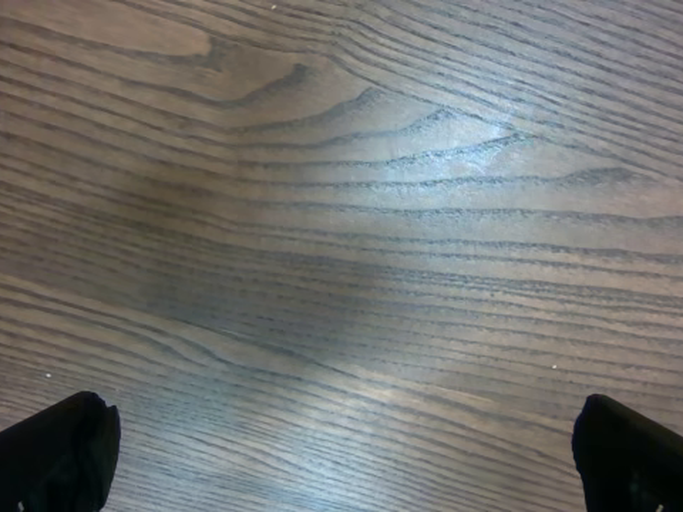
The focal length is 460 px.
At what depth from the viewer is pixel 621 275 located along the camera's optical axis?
0.694 feet

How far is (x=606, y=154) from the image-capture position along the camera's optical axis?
0.201m

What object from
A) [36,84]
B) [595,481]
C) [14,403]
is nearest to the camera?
[595,481]

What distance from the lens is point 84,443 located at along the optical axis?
8.4 cm

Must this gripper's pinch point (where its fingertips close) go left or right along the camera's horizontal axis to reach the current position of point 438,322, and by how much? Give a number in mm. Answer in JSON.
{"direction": "right", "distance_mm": 48}

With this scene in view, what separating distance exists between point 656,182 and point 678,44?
56 millimetres

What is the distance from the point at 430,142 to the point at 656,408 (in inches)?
6.72

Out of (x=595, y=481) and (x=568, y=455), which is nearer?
(x=595, y=481)

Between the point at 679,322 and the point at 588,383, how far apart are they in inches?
1.97

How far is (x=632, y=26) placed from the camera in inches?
7.51

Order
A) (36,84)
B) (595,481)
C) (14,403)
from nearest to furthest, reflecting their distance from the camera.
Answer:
(595,481)
(36,84)
(14,403)

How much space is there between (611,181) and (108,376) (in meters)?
0.242

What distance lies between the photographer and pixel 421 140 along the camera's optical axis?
196 millimetres

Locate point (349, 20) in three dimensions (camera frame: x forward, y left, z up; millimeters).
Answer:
(186, -3, 95)

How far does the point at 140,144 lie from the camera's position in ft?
0.627

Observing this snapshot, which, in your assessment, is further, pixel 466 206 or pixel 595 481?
pixel 466 206

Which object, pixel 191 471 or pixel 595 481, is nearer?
pixel 595 481

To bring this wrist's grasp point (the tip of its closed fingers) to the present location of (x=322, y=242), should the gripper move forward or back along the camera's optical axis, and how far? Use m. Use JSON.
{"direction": "forward", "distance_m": 0.108}

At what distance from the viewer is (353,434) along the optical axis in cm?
22.2

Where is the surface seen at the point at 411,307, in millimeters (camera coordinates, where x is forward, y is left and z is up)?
(211, -32, -24)

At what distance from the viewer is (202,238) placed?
0.656ft

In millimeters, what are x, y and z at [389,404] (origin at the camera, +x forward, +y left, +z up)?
(220, -23, -71)

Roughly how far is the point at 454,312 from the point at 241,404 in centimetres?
10.8

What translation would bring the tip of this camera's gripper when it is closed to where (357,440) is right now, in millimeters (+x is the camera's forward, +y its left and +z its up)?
(128, -11, -55)

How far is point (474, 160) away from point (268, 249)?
0.317ft

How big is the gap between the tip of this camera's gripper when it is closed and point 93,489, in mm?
47

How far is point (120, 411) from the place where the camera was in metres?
0.214
